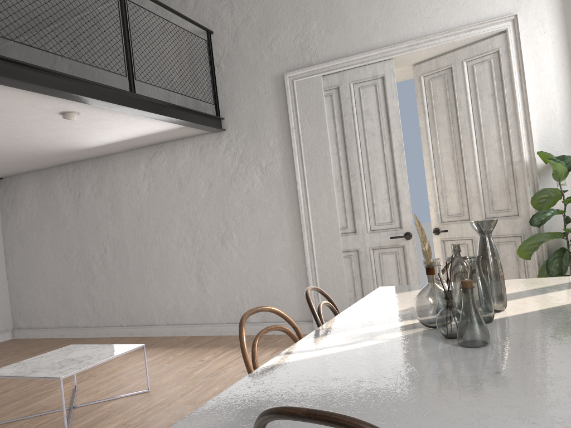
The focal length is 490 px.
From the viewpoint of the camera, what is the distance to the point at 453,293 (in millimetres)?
2035

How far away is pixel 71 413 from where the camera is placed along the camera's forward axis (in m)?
3.74

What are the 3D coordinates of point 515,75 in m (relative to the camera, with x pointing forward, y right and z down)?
(4.59, 2.14, -1.33)

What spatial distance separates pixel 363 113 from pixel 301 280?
1.94 metres

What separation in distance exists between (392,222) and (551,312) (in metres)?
3.23

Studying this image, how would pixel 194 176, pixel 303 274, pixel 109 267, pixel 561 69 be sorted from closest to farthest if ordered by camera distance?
pixel 561 69, pixel 303 274, pixel 194 176, pixel 109 267

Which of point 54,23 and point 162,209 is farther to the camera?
point 54,23

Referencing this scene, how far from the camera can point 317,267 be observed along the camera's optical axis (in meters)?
5.48

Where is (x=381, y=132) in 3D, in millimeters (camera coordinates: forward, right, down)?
(5179, 1007, -900)

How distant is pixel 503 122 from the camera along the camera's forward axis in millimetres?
4735

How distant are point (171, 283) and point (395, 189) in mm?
3070

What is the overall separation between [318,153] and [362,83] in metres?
0.87

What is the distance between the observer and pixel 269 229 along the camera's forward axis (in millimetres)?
5714

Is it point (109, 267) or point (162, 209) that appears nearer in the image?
point (162, 209)

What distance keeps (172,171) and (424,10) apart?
11.3ft

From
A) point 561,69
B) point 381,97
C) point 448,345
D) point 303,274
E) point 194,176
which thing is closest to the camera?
point 448,345

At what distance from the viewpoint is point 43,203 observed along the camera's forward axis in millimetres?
7237

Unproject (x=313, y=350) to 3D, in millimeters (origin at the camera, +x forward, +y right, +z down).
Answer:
(1779, 99, 477)

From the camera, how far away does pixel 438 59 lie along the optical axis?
16.9ft

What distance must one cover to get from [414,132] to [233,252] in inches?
1625

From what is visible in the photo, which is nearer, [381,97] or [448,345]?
[448,345]

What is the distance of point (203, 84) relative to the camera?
5.63 meters

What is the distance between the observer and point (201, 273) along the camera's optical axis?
6.13 m
